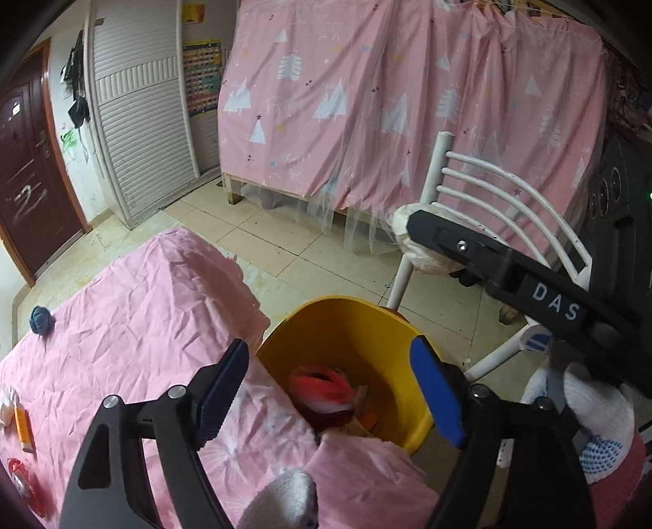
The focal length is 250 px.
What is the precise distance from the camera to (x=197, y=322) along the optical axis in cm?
17.2

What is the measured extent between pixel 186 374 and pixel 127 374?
66mm

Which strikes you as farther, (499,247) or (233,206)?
(233,206)

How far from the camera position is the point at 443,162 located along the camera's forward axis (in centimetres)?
38.0

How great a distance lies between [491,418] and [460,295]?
1354mm

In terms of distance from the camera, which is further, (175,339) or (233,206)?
(233,206)

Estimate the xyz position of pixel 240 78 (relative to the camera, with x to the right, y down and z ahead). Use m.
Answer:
(-0.507, -1.161, 1.052)

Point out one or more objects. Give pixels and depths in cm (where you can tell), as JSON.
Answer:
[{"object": "pink-covered table", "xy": [122, 326], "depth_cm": 16.6}, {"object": "pink-curtained bed", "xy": [367, 101], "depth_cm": 91.9}, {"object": "orange pack", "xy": [23, 427]}, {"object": "red wrapper", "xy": [20, 476]}, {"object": "white metal chair", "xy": [489, 191]}, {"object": "yellow bin", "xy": [367, 338], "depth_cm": 38.0}]

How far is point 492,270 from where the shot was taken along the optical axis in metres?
0.08

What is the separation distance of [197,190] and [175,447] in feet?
7.42

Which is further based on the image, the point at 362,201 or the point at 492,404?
the point at 362,201

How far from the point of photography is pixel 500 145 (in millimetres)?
759

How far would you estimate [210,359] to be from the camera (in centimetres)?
15.1

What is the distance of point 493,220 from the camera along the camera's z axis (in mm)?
855

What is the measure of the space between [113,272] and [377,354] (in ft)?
1.29

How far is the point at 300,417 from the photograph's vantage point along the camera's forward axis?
0.494ft

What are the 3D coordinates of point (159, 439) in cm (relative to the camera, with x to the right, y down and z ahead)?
(-4.6, 4.5, 4.6)

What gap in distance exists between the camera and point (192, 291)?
0.20 meters
